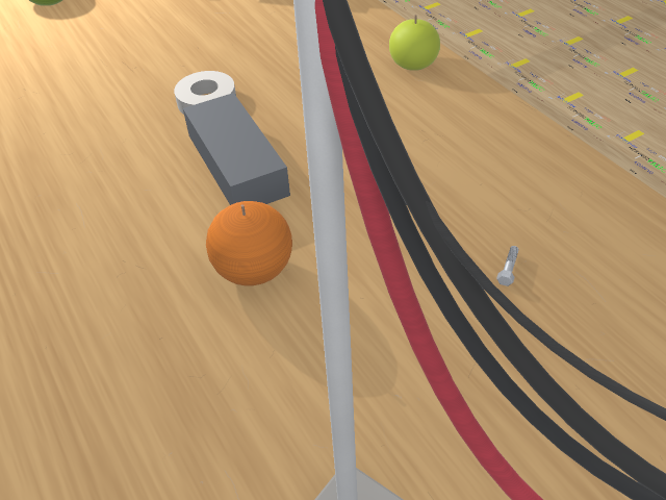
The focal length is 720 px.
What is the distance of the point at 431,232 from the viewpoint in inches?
9.56

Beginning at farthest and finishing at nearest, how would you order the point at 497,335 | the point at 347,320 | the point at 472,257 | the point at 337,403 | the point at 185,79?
the point at 185,79 → the point at 472,257 → the point at 337,403 → the point at 347,320 → the point at 497,335

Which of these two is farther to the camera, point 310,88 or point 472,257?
point 472,257

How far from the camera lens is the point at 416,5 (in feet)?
7.576

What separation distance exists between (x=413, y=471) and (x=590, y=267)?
256mm

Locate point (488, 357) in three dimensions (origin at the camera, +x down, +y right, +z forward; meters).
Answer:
(0.040, 0.058, 0.271)

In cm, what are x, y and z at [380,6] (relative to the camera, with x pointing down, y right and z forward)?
(-33.1, 6.5, 98.5)

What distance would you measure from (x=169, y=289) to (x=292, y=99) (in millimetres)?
304

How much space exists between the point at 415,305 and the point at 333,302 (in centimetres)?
4.2

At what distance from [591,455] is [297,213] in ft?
1.544

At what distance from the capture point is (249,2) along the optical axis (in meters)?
1.009

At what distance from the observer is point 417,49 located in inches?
32.76

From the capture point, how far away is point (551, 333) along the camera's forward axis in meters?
0.593

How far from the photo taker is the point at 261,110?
0.828 meters

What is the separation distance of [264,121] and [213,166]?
0.381 ft

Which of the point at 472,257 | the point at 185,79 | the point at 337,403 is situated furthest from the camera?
the point at 185,79

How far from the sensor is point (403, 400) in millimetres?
555

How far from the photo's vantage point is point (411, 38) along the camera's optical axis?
0.831 metres

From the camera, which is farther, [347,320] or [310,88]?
[347,320]

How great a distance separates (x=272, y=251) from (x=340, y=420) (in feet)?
0.814

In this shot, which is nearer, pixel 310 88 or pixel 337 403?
pixel 310 88

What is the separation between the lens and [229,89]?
0.828 m

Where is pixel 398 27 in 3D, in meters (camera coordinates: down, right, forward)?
(-0.260, 0.076, 0.846)
